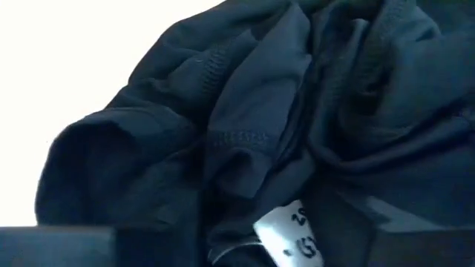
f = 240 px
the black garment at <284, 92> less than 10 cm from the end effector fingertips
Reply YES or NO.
YES
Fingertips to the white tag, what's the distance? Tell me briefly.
From the fingertips, the distance to the white tag comes to 2.9 cm.
